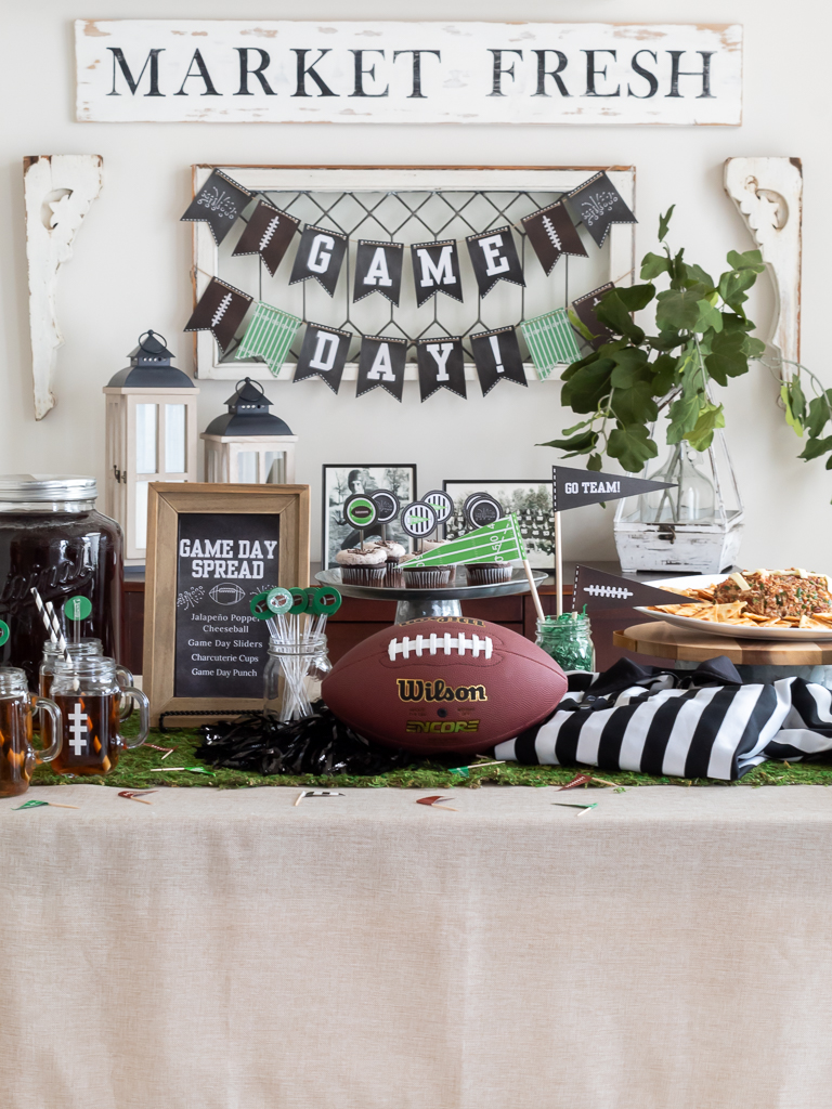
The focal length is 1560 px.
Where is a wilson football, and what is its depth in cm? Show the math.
Pixel: (443, 686)
Endpoints: (321, 690), (564, 681)
Size in the image = √((564 - 321)² + (690 - 681)²) = 243 px
Real size ≈ 24.3 cm
Distance = focal length × real size / size in the image = 1560 × 24.3 / 243 = 156.0 cm
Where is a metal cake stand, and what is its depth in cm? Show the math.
Pixel: (434, 595)
Endpoints: (320, 582), (546, 576)
Size in the image = √((546 - 320)² + (582 - 576)²) = 226 px
Real size ≈ 29.6 cm
Distance = focal length × real size / size in the image = 1560 × 29.6 / 226 = 204.3 cm
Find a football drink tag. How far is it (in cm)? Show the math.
Pixel: (596, 487)
Endpoints: (551, 488), (675, 485)
Size in the image = √((675 - 551)² + (488 - 485)²) = 124 px
Real size ≈ 14.3 cm
Distance = focal length × real size / size in the image = 1560 × 14.3 / 124 = 179.9 cm
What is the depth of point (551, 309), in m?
2.95
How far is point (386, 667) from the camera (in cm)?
155.2
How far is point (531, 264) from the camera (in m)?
2.94
